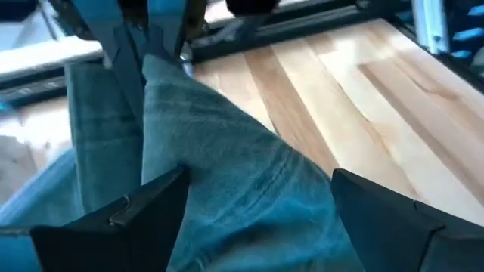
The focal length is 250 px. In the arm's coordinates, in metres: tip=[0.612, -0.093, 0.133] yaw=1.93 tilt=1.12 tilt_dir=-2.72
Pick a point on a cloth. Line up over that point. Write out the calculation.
Cloth: pixel (265, 218)
Where the gripper would land: (267, 191)
Offset right in the picture ≈ -0.003 m
Offset up in the picture ≈ -0.005 m
Picture right, in the arm's axes = (cos(yaw), sin(yaw)) = (cos(1.93), sin(1.93)) = (-0.352, 0.936)
Picture up, in the arm's axes = (-sin(yaw), cos(yaw)) = (-0.936, -0.352)
Move = offset right × picture right + offset up × picture up = -0.003 × (-0.352, 0.936) + (-0.005) × (-0.936, -0.352) = (0.006, -0.001) m
Target = tip + move = (0.612, -0.093) + (0.006, -0.001) = (0.618, -0.094) m
Length of the move = √(0.006² + (-0.001)²) = 0.006 m
Already lined up (within 0.02 m)? 0.006 < 0.02, so yes
